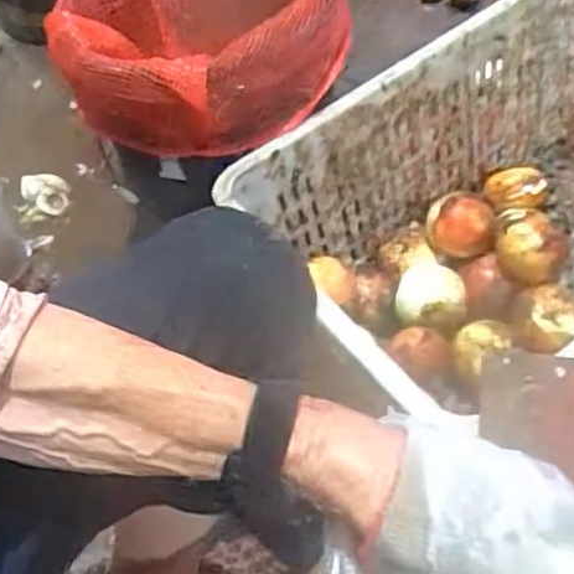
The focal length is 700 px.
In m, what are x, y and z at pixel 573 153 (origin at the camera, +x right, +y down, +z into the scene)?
(0.399, -0.188, 0.979)

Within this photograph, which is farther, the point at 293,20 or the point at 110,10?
the point at 110,10

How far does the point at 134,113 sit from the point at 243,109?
11.1 cm

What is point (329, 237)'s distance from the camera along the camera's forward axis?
0.811m

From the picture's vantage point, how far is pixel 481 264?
80.2 cm

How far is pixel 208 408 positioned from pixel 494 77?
65.6 cm

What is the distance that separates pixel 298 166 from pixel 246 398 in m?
0.436

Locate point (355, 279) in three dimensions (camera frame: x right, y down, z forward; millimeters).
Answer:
(79, -10, 819)

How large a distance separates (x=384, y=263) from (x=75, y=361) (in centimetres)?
56.8

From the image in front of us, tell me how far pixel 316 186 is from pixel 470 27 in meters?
0.243

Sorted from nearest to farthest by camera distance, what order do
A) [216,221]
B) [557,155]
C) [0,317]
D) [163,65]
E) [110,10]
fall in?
[0,317], [216,221], [163,65], [110,10], [557,155]

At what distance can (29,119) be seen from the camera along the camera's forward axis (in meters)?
1.347

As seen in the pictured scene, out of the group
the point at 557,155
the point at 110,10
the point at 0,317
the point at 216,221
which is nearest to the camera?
the point at 0,317

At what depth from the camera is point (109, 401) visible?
12.31 inches

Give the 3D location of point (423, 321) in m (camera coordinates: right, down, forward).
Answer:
(0.148, 0.036, 0.777)

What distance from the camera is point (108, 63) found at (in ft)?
2.117

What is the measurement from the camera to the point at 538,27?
81.4 centimetres

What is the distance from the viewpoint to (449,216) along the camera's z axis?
783 millimetres

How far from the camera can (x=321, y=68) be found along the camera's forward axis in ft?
2.299

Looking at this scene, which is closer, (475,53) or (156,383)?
(156,383)

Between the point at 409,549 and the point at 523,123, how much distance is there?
28.83 inches

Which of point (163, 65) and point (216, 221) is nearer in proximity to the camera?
point (216, 221)

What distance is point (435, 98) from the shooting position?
77.9 centimetres
